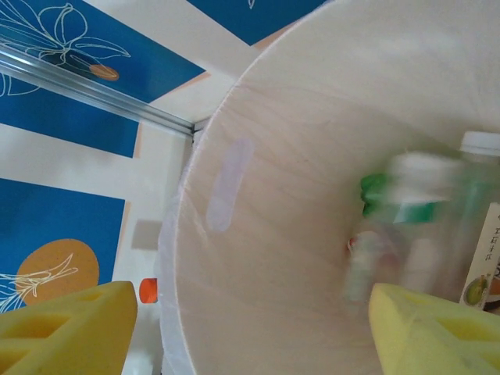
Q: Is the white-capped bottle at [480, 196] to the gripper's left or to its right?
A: For the white-capped bottle at [480, 196], it's right.
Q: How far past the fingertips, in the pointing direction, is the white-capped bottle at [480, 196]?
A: About 16.2 centimeters along the axis.
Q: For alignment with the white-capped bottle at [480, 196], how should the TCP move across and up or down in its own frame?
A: It's 19.6 centimeters to the right and 5.2 centimeters down.
